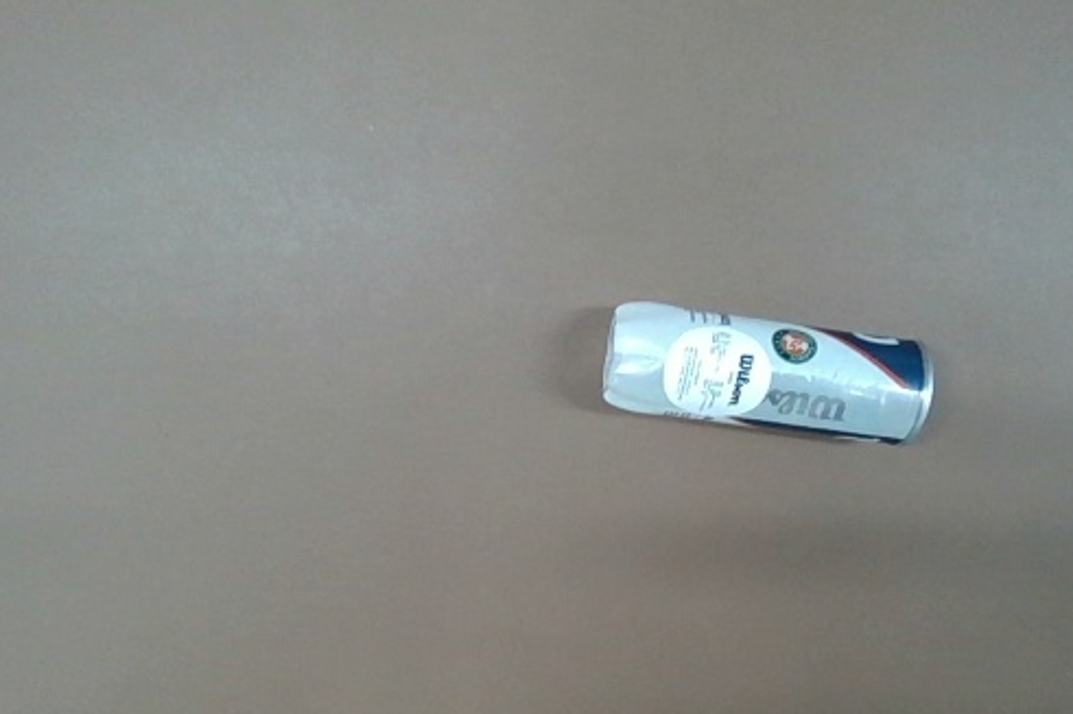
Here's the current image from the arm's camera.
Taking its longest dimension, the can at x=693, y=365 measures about 8 inches.
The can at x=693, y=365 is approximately 3 inches in width.
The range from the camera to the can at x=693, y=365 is 22 inches.
